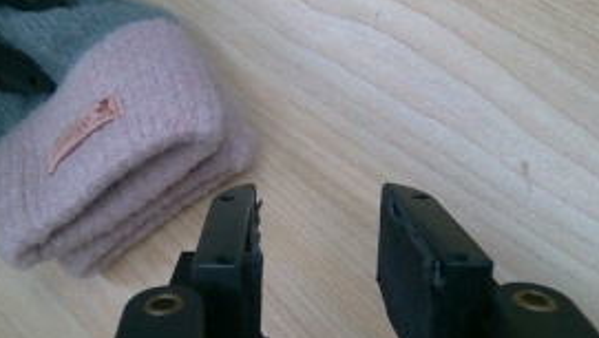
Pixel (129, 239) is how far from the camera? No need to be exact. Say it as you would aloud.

Seven inches.

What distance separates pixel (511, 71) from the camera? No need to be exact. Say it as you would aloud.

Seven inches.

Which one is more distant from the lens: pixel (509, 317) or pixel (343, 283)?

Pixel (343, 283).

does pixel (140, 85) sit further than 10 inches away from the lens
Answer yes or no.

No.

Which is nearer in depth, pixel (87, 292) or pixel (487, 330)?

Pixel (487, 330).

